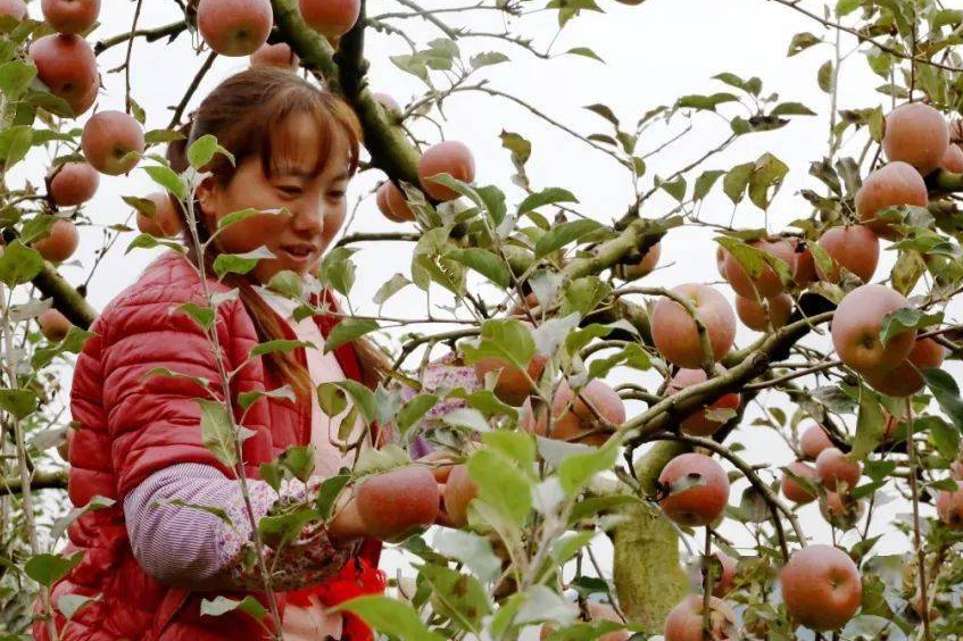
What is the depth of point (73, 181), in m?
2.156
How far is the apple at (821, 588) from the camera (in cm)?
144.2
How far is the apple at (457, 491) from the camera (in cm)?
127.2
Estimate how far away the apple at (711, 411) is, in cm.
164.9
